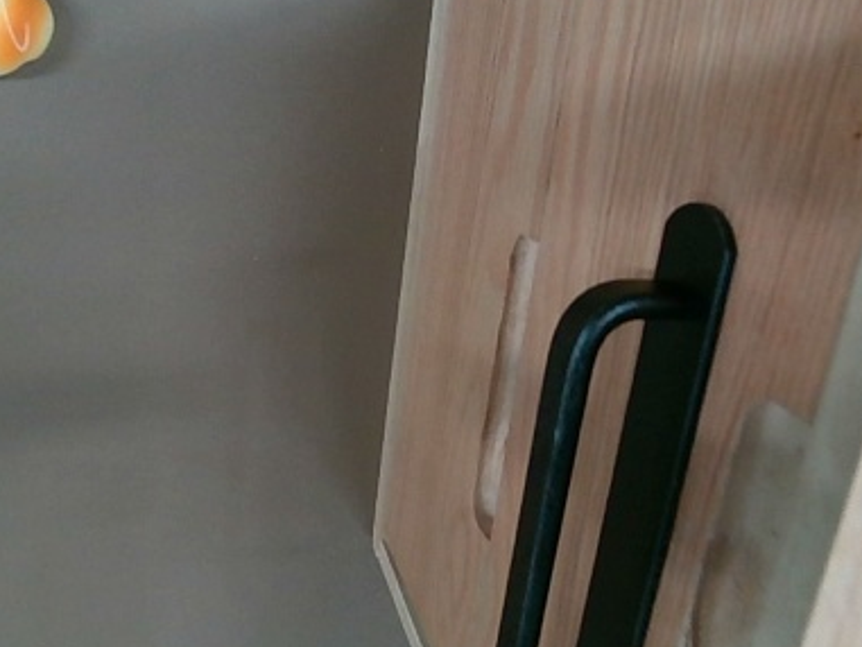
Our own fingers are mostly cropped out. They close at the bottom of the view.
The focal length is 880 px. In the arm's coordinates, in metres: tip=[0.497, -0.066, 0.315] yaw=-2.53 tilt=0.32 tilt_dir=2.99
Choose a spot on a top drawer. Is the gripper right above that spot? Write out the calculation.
Top drawer: pixel (571, 130)
Where the gripper would land: (224, 228)
Offset right in the picture ≈ 0.108 m
Offset up in the picture ≈ 0.066 m
Picture right, in the arm's axes = (cos(yaw), sin(yaw)) = (cos(-2.53), sin(-2.53)) = (-0.819, -0.574)
Picture up, in the arm's axes = (-sin(yaw), cos(yaw)) = (0.574, -0.819)
Move = offset right × picture right + offset up × picture up = 0.108 × (-0.819, -0.574) + 0.066 × (0.574, -0.819) = (-0.051, -0.116) m
Goal = tip + move = (0.497, -0.066) + (-0.051, -0.116) = (0.446, -0.182) m
Length of the move = √((-0.051)² + (-0.116)²) = 0.127 m
Lined up (within 0.02 m)? 0.127 ≥ 0.02, so no
